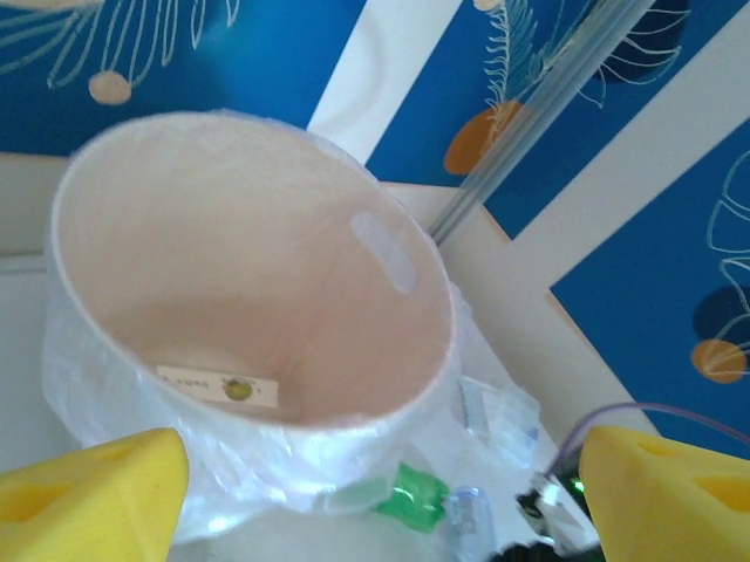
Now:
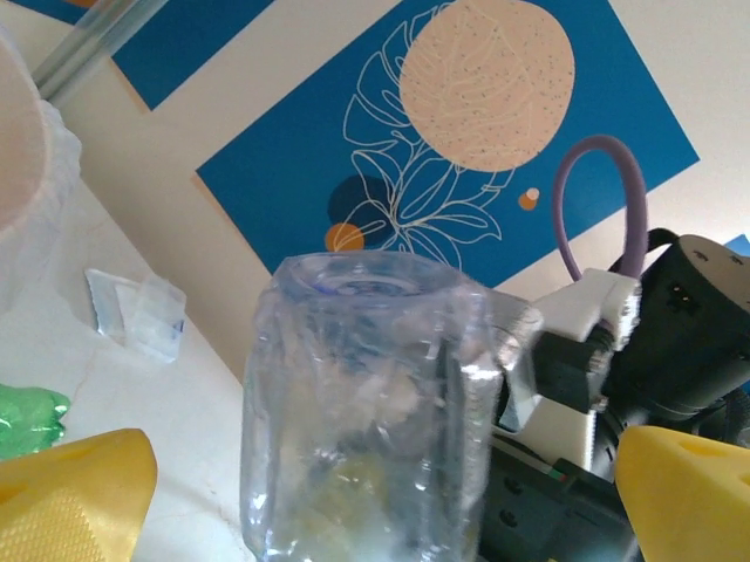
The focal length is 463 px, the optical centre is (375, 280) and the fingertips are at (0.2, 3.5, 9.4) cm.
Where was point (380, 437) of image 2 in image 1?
out of view
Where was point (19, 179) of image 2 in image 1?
[437, 340]
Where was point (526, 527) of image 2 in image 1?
out of view
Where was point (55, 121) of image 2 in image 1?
[457, 296]
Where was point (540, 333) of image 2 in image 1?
out of view
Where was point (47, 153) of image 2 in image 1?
[453, 321]
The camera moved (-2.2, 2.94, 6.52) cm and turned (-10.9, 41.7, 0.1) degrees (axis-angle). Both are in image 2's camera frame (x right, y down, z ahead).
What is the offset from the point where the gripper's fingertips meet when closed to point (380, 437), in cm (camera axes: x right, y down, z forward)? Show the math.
Match in image 1: out of view, so can't triangulate
Depth ~ 8.7 cm
Right of the camera = (x - centre x) * depth / focal length = (380 - 375) * 8.7 / 463 = 0.1 cm
Down from the camera = (y - centre y) * depth / focal length = (437 - 280) * 8.7 / 463 = 3.0 cm
Offset = (right, down, depth) - fingertips = (0.1, 3.0, 8.7) - (0.2, 3.5, 9.4) = (-0.1, -0.5, -0.7) cm
Between the fingers? yes
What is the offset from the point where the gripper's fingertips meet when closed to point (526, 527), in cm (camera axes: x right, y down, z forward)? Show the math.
Match in image 1: out of view, so can't triangulate
Depth ~ 15.2 cm
Right of the camera = (x - centre x) * depth / focal length = (526 - 375) * 15.2 / 463 = 5.0 cm
Down from the camera = (y - centre y) * depth / focal length = (527 - 280) * 15.2 / 463 = 8.1 cm
Offset = (right, down, depth) - fingertips = (5.0, 8.1, 15.2) - (0.2, 3.5, 9.4) = (4.8, 4.6, 5.8) cm
Between the fingers? no
